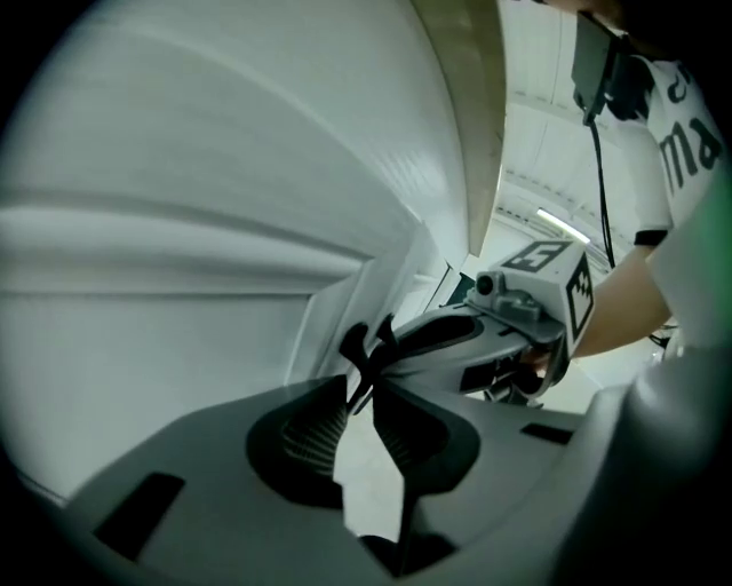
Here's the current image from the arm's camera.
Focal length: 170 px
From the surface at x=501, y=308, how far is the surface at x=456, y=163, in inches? 5.5 inches
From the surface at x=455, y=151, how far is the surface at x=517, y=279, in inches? 4.9 inches
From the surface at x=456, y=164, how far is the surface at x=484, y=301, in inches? 5.3 inches
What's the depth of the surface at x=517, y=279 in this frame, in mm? 116 millimetres
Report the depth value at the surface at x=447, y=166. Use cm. 11.9 centimetres
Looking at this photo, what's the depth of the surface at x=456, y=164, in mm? 130 millimetres
